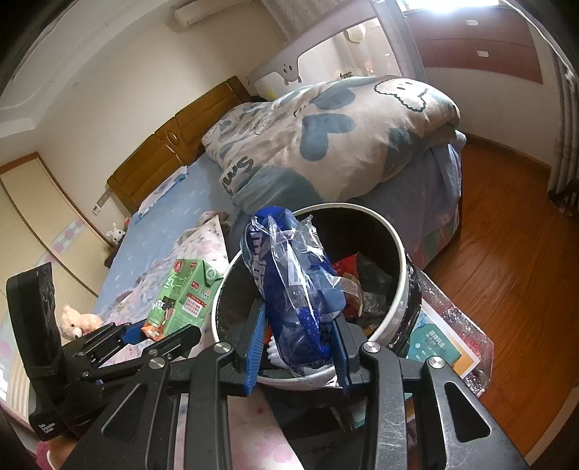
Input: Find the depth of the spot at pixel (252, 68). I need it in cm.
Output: About 176.6 cm.
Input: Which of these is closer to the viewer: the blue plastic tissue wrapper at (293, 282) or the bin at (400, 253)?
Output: That's the blue plastic tissue wrapper.
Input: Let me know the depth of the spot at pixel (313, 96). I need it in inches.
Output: Somewhere near 23.9 in.
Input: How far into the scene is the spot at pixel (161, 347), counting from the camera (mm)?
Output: The depth is 131 mm.
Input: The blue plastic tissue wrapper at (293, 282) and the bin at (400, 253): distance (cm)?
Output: The distance is about 10.1 cm.
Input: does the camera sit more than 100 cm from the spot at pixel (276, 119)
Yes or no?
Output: No.
